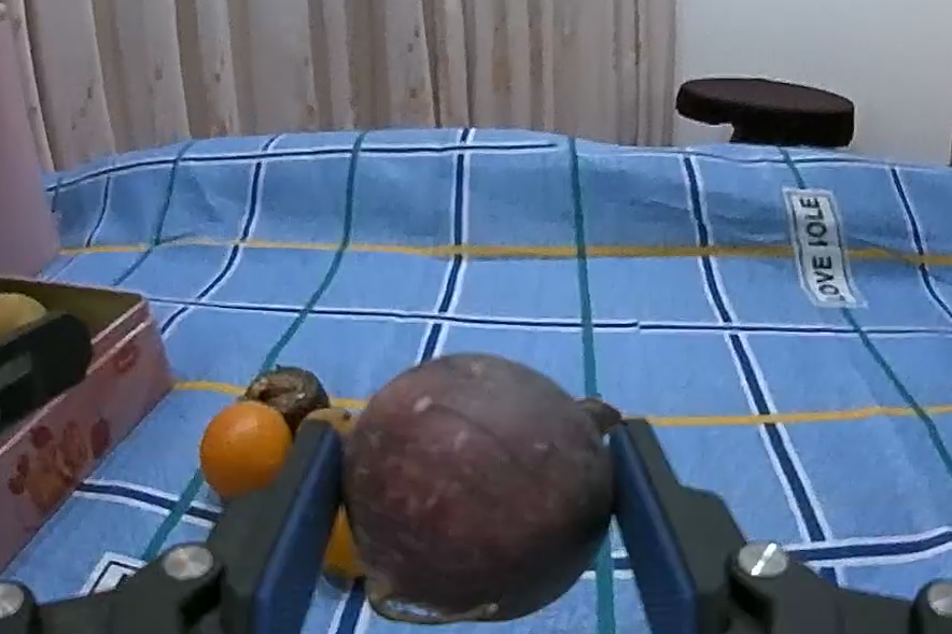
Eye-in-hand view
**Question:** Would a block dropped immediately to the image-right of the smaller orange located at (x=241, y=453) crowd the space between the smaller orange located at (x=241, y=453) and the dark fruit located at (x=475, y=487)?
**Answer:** yes

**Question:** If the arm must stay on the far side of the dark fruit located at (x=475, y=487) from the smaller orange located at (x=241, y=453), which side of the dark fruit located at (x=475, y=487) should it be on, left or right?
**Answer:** right

